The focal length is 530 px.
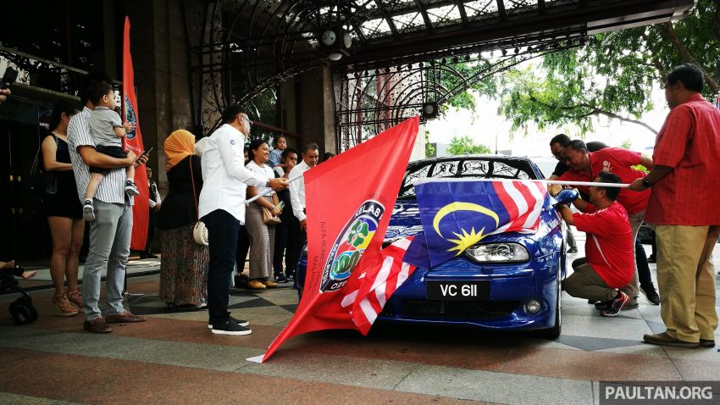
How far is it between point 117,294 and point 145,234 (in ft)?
4.46

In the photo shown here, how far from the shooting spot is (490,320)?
365 cm

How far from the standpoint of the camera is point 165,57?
422 inches

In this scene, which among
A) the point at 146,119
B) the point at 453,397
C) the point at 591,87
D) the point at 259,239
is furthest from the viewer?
the point at 591,87

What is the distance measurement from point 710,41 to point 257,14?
37.8 feet

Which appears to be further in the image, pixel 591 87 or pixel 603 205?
pixel 591 87

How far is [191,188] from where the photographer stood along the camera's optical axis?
5.55 m

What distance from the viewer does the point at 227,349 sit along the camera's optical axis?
12.6 feet

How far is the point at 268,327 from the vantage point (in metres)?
4.57

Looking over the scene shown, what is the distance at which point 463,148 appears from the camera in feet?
216

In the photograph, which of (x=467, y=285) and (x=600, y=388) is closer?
(x=600, y=388)

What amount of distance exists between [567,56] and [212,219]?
20.7 meters

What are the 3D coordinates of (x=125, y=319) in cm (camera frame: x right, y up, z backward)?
(-210, -105, -478)

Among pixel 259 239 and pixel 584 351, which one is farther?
pixel 259 239

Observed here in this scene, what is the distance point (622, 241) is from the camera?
184 inches

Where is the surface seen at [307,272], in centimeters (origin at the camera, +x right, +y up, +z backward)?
(-38, -50, -381)

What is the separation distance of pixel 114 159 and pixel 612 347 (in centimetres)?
420

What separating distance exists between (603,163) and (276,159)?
21.0 feet

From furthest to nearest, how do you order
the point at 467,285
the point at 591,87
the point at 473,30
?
the point at 591,87 > the point at 473,30 > the point at 467,285

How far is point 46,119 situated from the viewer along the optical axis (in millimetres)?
9820

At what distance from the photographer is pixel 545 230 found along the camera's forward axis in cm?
405

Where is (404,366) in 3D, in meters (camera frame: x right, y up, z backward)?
(0.28, -1.04, -3.38)

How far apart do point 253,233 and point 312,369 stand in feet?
12.1
